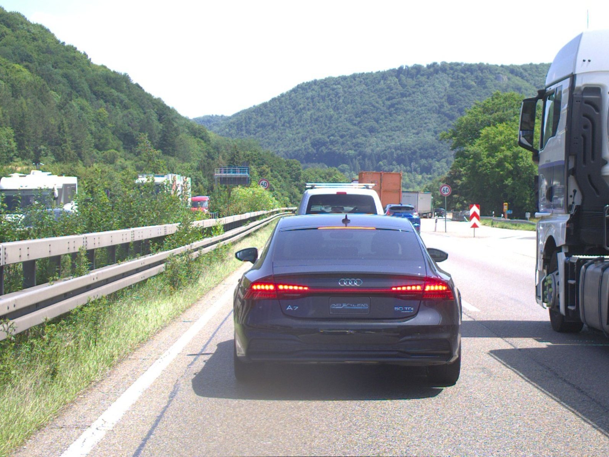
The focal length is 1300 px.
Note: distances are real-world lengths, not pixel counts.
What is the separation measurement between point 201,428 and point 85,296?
5025mm

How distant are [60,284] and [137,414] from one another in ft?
14.1

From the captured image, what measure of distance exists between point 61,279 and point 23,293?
5.64ft

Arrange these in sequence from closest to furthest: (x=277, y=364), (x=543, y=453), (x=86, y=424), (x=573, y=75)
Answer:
(x=543, y=453), (x=86, y=424), (x=277, y=364), (x=573, y=75)

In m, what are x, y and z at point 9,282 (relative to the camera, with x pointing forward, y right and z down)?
(11.71, -2.64, 0.48)

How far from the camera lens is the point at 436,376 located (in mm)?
9821

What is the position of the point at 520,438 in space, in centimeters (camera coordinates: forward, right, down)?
(861, 143, 138)

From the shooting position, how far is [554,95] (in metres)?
16.1

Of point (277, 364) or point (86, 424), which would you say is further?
point (277, 364)

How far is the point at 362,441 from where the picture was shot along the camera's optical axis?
8422 millimetres

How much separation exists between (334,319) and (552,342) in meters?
5.60

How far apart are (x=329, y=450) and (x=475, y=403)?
236cm

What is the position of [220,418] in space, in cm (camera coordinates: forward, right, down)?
(930, -60, 135)

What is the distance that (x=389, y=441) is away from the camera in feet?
28.1

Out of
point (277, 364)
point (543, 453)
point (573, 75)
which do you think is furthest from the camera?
point (573, 75)

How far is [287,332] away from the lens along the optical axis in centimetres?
968

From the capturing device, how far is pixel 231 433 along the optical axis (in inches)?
345

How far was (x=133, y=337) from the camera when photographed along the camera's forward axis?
13.2m

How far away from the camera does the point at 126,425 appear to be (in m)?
9.04

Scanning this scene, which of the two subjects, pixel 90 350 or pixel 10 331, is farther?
pixel 90 350

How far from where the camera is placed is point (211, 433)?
28.7 ft

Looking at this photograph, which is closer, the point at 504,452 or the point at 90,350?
the point at 504,452

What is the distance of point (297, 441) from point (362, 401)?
5.86ft
